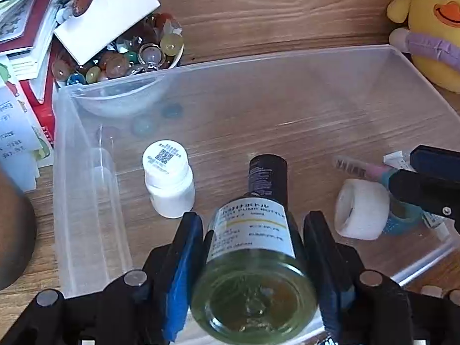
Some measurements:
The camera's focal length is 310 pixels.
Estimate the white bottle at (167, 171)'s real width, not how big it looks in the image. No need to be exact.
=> 0.03 metres
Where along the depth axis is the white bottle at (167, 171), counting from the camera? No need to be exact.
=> 0.16 metres
